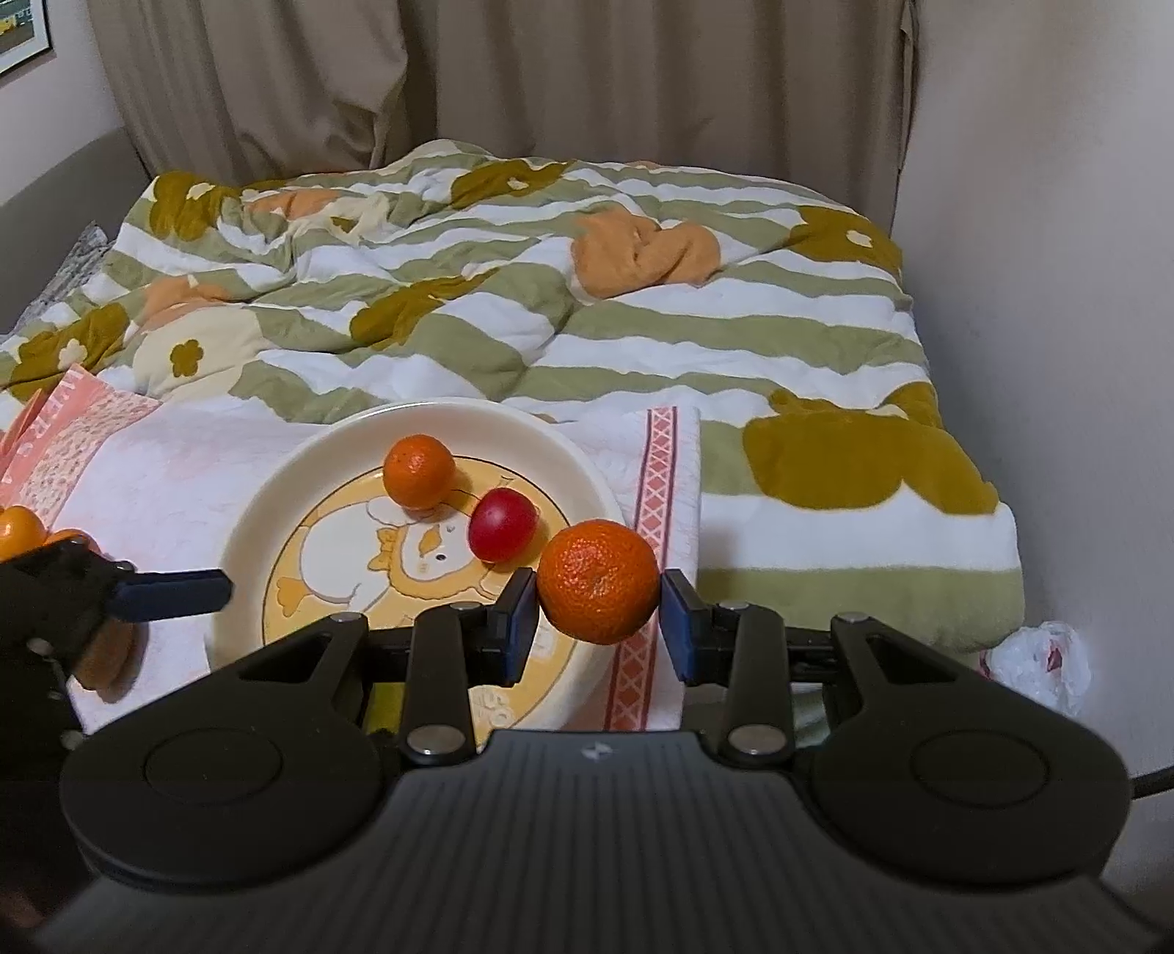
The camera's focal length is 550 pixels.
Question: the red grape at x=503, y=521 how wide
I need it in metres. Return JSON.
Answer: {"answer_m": 0.03}

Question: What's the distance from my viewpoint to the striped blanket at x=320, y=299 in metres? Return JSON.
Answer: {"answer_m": 0.74}

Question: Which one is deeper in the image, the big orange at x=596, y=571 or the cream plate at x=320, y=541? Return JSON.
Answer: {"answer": "cream plate"}

